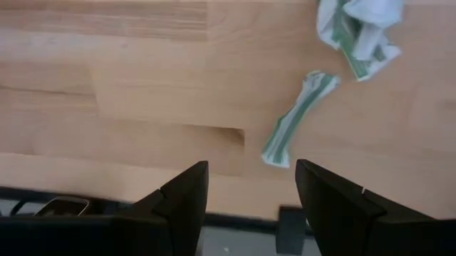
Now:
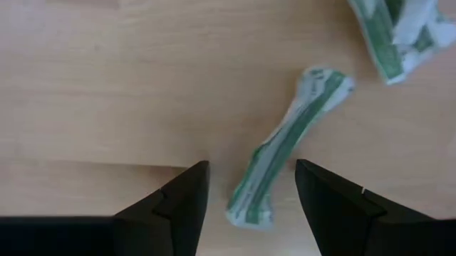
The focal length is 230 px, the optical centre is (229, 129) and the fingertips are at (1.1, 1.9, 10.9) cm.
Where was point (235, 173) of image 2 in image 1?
[266, 132]
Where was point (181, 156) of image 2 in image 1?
[237, 122]
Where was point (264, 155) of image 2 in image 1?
[284, 122]
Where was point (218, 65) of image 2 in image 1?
[258, 71]
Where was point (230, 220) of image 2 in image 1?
[264, 159]
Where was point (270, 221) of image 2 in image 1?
[288, 162]
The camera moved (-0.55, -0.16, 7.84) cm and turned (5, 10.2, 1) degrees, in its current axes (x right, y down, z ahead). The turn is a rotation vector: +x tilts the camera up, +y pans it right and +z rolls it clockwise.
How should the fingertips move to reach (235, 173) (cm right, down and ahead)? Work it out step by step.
Same point in image 1: (266, 132)
Lens distortion: small
Corrected for the turn = (266, 132) rotated by (-5, -10.2, -1) degrees = (225, 152)
Shift in y = 152 − 173 = -21 px
Pixels from centre = 152 − 129 = 23 px
Depth = (focal length × move down − pixels from centre × move ahead) ÷ shift = (230 × (-0.16) − 23 × 7.84) ÷ (-21) = (-36.8 − 180.32) ÷ (-21) = -217.12 ÷ (-21) = 10.3 cm
Right of the camera = (x − centre x) × depth ÷ focal length = (235 − 229) × 10.3 ÷ 230 = 0.3 cm
Down from the camera = (y − centre y) × depth ÷ focal length = (173 − 129) × 10.3 ÷ 230 = 2.0 cm
From the fingertips = (right, down, depth) − fingertips = (0.3, 2.0, 10.3) − (1.1, 1.9, 10.9) = (-0.8, 0.1, -0.6) cm
Is that point where the fingertips would close? yes
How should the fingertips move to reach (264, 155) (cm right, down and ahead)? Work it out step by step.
Same point in image 1: (284, 122)
Lens distortion: small
Corrected for the turn = (284, 122) rotated by (-5, -10.2, -1) degrees = (242, 141)
Shift in x = 242 − 264 = -22 px
Pixels from centre = 242 − 229 = 13 px
Depth = (focal length × move right − pixels from centre × move ahead) ÷ shift = (230 × (-0.55) − 13 × 7.84) ÷ (-22) = (-126.5 − 101.92) ÷ (-22) = -228.42 ÷ (-22) = 10.4 cm
Right of the camera = (x − centre x) × depth ÷ focal length = (264 − 229) × 10.4 ÷ 230 = 1.6 cm
Down from the camera = (y − centre y) × depth ÷ focal length = (155 − 129) × 10.4 ÷ 230 = 1.2 cm
From the fingertips = (right, down, depth) − fingertips = (1.6, 1.2, 10.4) − (1.1, 1.9, 10.9) = (0.5, -0.7, -0.5) cm
Is that point where the fingertips would close? yes
